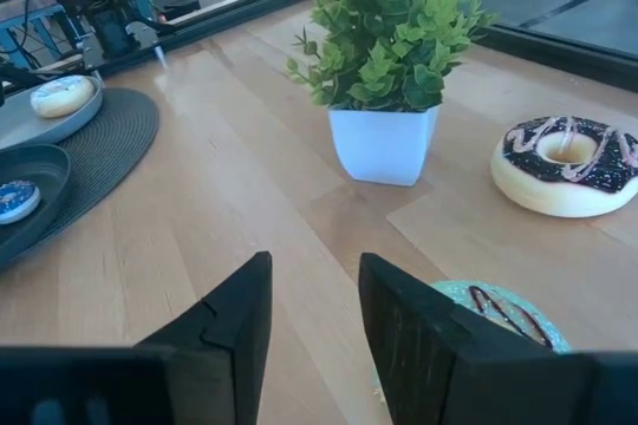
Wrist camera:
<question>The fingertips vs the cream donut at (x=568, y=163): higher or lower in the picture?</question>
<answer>Lower</answer>
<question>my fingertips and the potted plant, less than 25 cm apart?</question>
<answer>Yes</answer>
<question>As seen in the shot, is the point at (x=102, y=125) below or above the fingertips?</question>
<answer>Above</answer>
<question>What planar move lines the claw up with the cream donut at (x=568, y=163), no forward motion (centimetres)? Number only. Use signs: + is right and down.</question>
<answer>[15.9, -0.3]</answer>
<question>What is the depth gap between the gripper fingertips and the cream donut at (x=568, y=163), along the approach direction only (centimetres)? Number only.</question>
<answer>12.7</answer>
